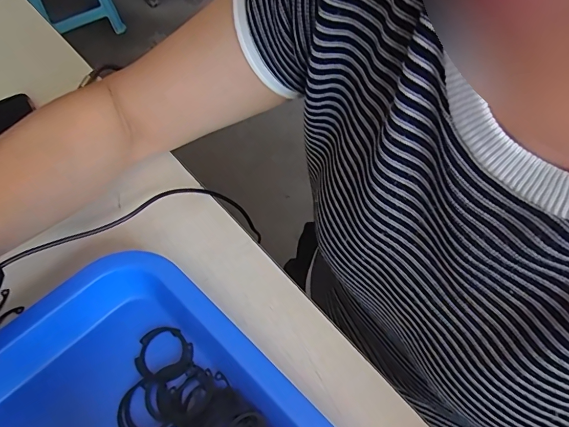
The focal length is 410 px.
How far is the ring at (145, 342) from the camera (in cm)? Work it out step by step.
Endpoints: (134, 360), (193, 361)
Actual size ~ 4.1 cm
Size in the image = sqrt((193 - 134)**2 + (361 - 360)**2) = 59 px
Depth = focal length * actual size / size in the image = 410 * 4.1 / 59 = 28.5 cm
